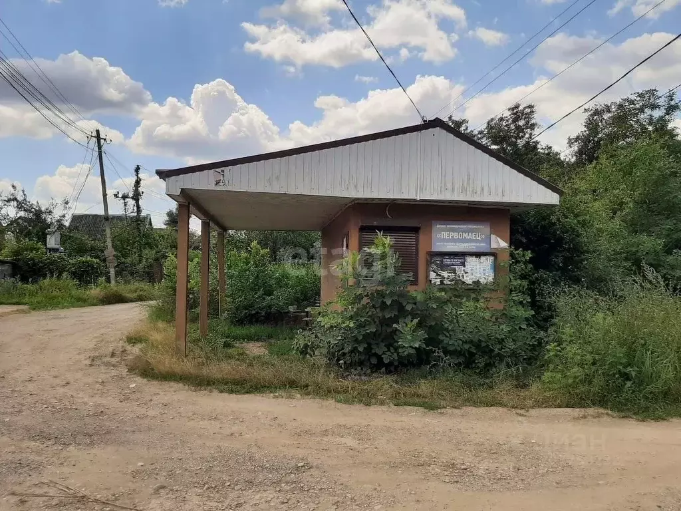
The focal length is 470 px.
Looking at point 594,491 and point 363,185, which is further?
point 363,185

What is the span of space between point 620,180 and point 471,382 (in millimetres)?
9327

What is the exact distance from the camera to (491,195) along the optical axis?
7738mm

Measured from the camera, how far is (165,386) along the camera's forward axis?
618 cm

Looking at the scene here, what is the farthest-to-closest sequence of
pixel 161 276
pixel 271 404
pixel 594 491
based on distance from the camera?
1. pixel 161 276
2. pixel 271 404
3. pixel 594 491

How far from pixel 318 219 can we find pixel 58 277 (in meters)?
16.2

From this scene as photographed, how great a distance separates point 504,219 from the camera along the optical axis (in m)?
8.31

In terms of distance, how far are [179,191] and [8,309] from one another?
11.4 m

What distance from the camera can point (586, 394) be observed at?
18.2ft

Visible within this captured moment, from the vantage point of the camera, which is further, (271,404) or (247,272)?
(247,272)

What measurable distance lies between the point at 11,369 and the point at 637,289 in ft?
31.3

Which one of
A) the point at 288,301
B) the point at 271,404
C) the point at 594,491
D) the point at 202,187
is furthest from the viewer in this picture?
the point at 288,301

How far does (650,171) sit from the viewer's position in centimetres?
1124

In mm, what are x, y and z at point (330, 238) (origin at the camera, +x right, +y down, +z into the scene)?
(-235, -413, 11508)

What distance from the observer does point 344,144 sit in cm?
731

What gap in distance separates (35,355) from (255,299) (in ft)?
15.7

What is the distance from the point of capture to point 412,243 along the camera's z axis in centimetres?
809

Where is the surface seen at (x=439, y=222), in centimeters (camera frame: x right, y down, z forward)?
(171, -57, 813)

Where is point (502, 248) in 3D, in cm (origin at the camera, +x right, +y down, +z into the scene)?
(283, -12, 824)

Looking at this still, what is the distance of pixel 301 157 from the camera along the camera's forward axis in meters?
7.18

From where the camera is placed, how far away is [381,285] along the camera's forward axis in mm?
6664

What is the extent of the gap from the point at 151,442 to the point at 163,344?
376 centimetres

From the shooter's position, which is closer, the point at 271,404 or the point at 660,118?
the point at 271,404
